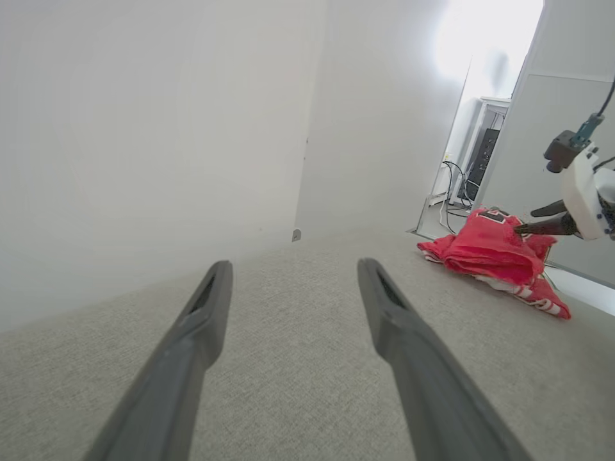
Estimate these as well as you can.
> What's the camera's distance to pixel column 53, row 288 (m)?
0.373 m
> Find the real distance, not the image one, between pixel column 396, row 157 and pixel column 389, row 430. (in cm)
91.1 cm
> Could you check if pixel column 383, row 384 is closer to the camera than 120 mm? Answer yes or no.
No
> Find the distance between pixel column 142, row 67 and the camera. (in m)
0.362 m
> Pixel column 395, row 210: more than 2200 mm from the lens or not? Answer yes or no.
No
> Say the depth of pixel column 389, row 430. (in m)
0.187 m
